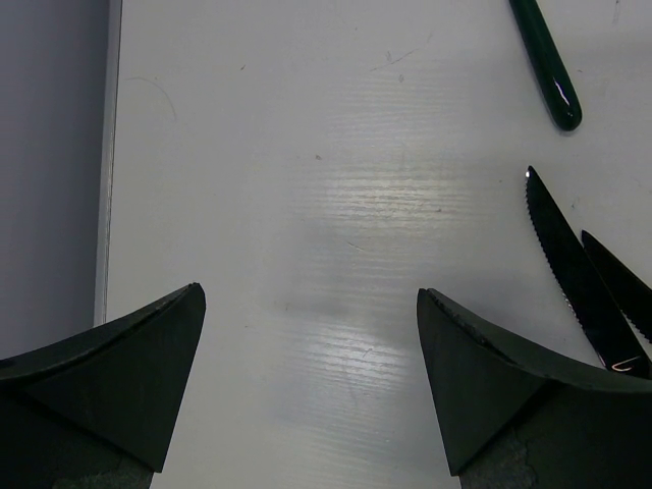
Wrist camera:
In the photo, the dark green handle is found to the right of the gripper.
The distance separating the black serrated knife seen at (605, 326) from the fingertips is 154 mm.
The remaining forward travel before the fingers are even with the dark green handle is 111 mm.
